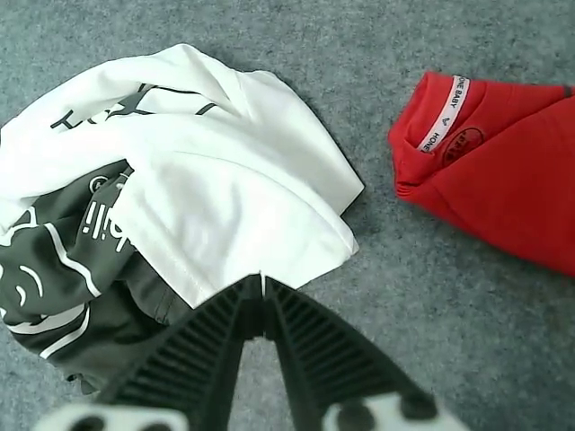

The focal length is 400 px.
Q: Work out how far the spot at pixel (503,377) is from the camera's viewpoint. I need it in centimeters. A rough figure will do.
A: 26 cm.
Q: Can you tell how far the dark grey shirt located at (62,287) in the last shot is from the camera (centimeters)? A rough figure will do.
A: 20 cm.
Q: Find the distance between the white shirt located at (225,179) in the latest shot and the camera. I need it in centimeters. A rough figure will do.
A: 23 cm.
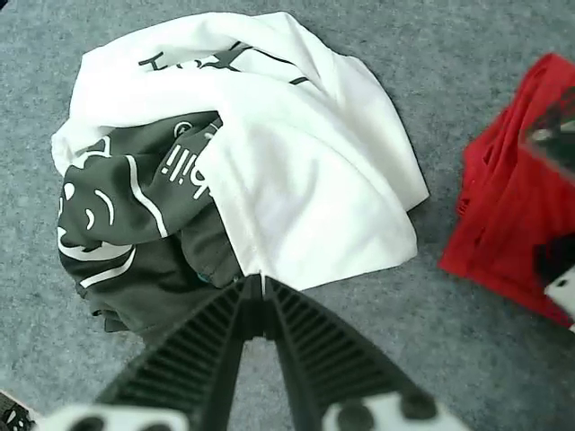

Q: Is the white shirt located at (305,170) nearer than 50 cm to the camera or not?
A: Yes.
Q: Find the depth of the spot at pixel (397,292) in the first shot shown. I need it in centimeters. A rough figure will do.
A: 28 cm.
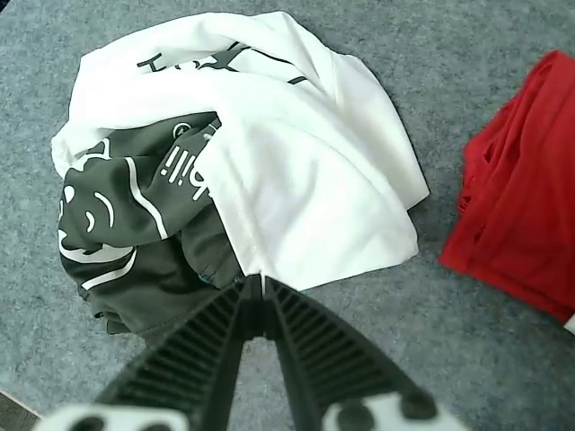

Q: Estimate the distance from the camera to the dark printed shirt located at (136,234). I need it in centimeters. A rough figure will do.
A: 20 cm.
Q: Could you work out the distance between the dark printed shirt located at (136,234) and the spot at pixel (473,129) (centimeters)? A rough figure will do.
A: 23 cm.
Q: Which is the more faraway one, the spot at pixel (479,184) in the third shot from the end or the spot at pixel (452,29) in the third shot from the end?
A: The spot at pixel (452,29) in the third shot from the end.
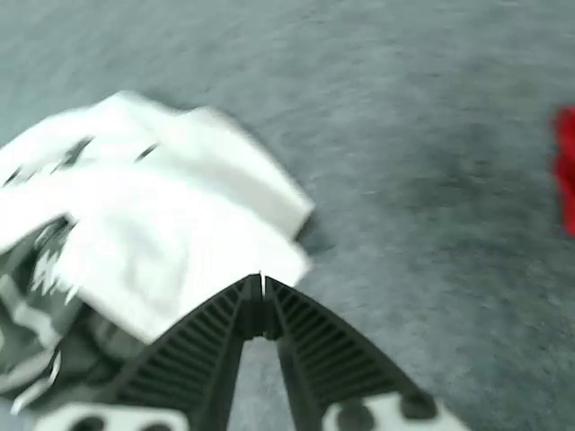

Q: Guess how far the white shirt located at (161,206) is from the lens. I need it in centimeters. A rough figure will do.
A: 23 cm.
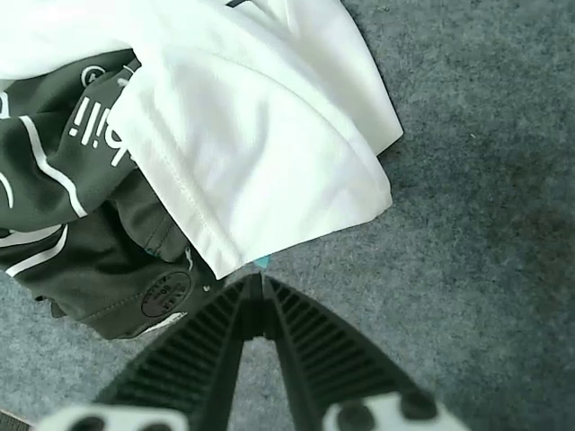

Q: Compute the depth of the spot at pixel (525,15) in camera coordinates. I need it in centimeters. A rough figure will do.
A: 24 cm.
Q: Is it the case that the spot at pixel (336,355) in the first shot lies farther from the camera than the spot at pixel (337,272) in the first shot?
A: No.
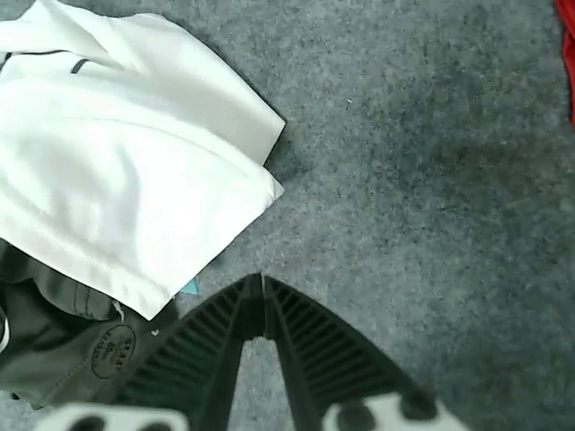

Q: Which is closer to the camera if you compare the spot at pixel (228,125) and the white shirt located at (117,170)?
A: The white shirt located at (117,170).
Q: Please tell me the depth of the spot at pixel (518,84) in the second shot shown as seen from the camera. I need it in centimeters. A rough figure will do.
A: 29 cm.
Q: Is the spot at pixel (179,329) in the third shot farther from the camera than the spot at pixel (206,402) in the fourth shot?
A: Yes.
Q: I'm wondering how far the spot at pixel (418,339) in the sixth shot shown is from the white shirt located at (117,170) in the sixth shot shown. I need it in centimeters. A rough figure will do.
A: 19 cm.
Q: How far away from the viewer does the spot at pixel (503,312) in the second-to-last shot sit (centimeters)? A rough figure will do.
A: 25 cm.
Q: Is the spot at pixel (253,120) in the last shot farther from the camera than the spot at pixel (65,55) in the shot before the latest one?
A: Yes.
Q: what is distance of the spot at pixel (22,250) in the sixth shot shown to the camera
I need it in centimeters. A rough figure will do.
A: 17 cm.
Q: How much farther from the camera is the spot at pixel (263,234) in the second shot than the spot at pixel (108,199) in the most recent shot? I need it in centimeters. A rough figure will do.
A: 3 cm.
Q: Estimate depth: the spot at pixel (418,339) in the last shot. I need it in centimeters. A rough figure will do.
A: 24 cm.
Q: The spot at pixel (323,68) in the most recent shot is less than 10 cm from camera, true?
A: No.
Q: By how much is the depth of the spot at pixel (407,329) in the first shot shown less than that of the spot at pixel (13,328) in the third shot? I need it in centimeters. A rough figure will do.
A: 5 cm.
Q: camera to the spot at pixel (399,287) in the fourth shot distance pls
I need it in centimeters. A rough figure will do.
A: 28 cm.
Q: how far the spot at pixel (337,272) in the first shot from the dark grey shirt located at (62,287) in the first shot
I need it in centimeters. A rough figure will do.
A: 17 cm.
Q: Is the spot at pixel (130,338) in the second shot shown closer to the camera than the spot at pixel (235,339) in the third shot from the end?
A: No.
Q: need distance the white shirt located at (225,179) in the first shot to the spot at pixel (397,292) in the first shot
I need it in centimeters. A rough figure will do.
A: 14 cm.
